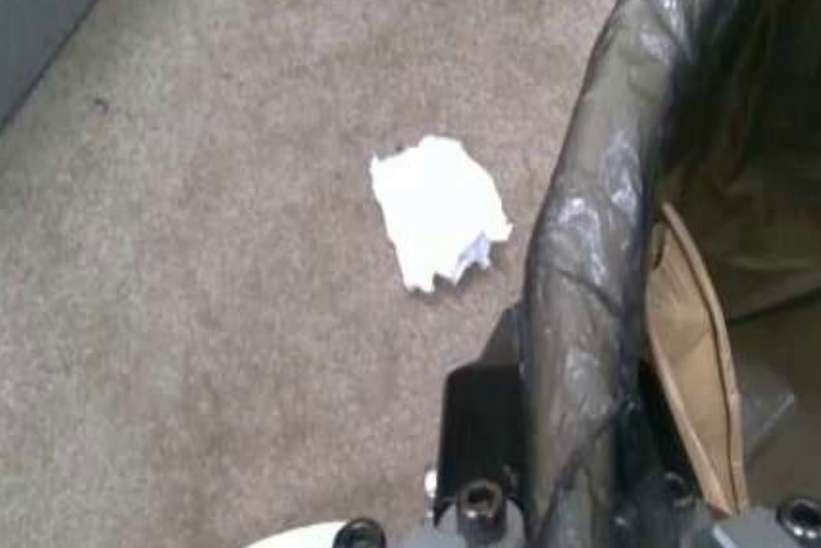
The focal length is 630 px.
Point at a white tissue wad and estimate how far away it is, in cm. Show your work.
Pixel: (441, 204)
Edges: (414, 147), (463, 269)
Size in pixels = √((463 − 414)² + (269 − 147)²) = 131 px
Real size ≈ 10.4 cm
Depth = focal length × real size ÷ size in pixels = 630 × 10.4 ÷ 131 = 50.0 cm
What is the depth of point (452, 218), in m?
0.485
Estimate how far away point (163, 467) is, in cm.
41.7
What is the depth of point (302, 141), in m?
0.526
